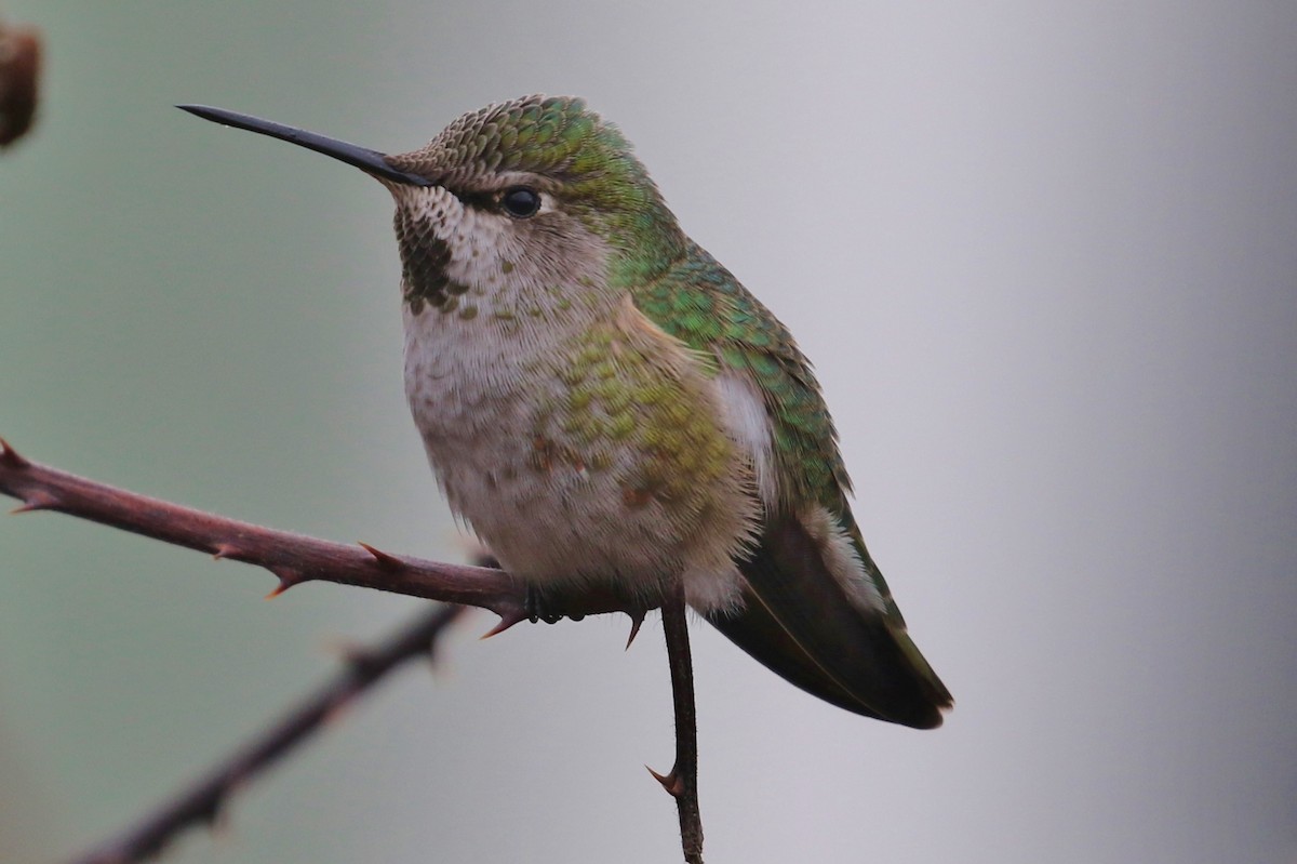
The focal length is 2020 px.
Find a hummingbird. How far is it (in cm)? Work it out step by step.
Location: (625, 401)
Opposite edges: (200, 105), (921, 728)
Size in the image = √((921 - 200)² + (728 - 105)²) = 953 px
Real size ≈ 10.2 cm
Depth = focal length · real size / size in the image = 2020 · 10.2 / 953 = 21.6 cm
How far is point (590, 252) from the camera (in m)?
0.218
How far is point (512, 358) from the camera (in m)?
0.212
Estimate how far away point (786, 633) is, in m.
0.217
